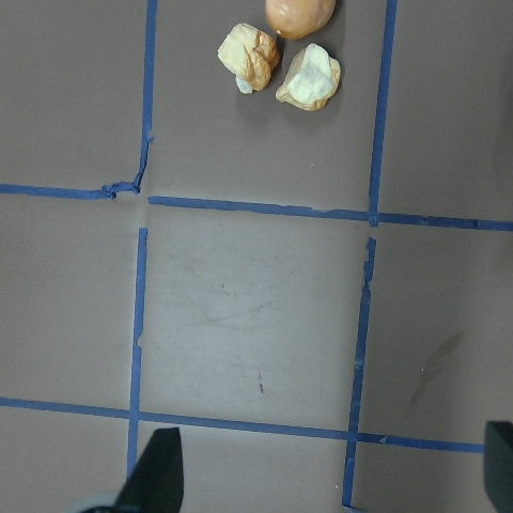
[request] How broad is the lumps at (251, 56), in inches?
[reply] 2.1
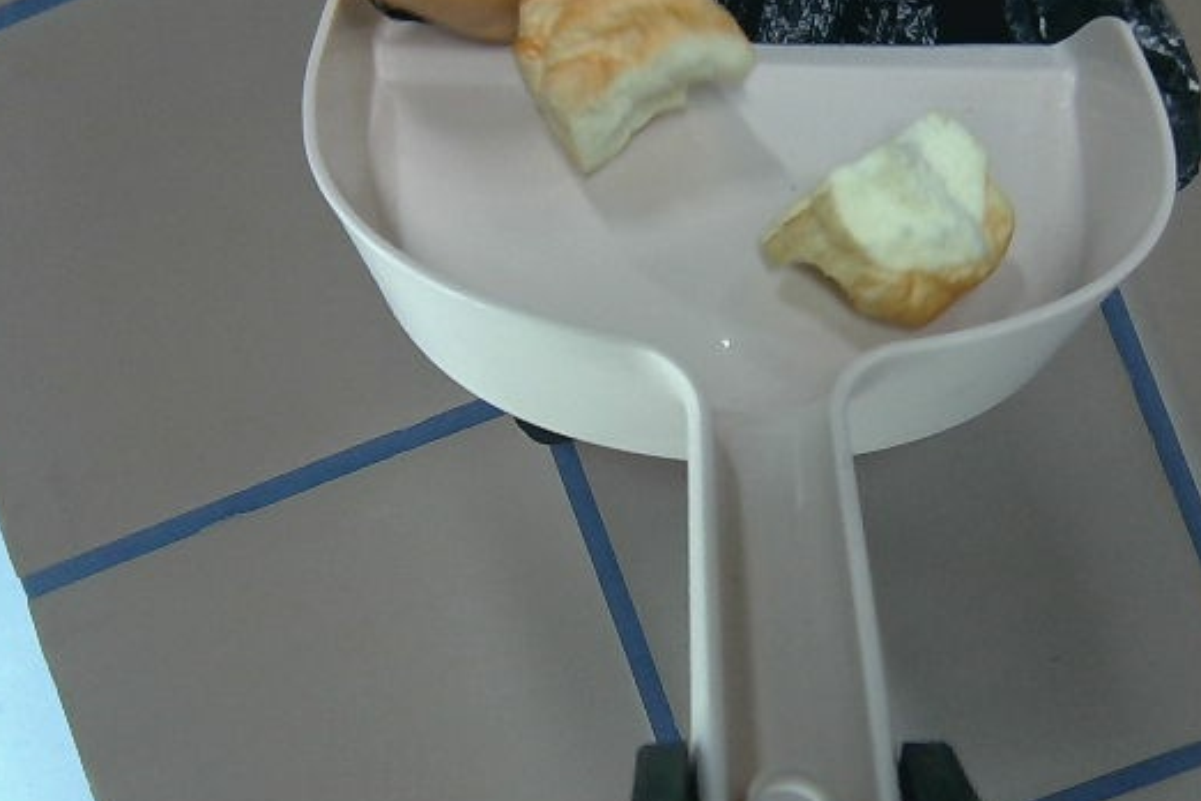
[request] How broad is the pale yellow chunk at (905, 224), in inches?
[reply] 2.0
